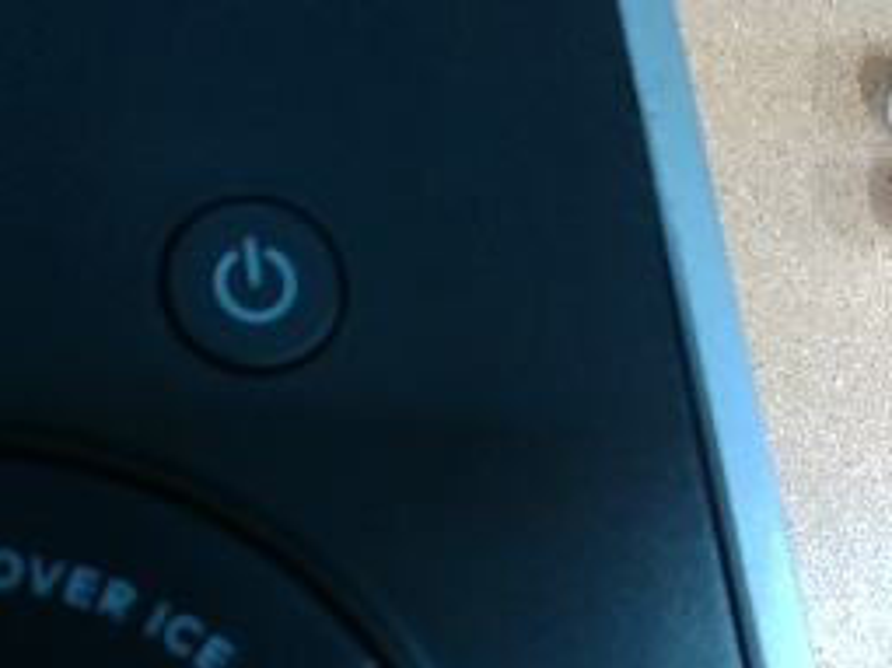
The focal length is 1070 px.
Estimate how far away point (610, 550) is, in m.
0.073
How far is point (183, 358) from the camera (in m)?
0.069
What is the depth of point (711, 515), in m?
0.075
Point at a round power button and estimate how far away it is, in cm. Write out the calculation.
Pixel: (253, 271)
Edges: (166, 286), (341, 286)
Apparent span = 341 - 166 = 175 px
True span: about 1.2 cm
Distance from the camera = focal length * true span / apparent span = 1070 * 1.2 / 175 = 7.3 cm
